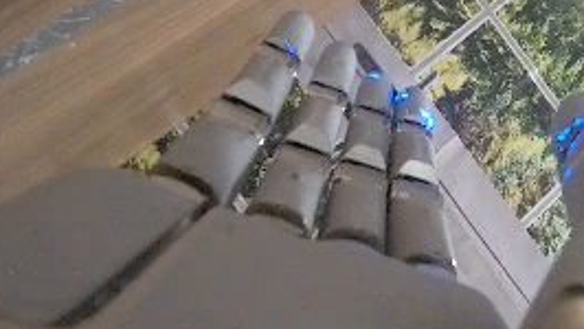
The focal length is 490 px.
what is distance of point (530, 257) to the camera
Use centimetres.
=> That's 48.8 cm.
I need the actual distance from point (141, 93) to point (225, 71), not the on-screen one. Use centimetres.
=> Around 8.7 cm, point to point.
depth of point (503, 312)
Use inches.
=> I'd say 19.3 in.
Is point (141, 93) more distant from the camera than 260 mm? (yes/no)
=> Yes.
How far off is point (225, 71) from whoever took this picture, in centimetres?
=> About 46.3 cm.
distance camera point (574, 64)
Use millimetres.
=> Point (574, 64) sits about 488 mm away.
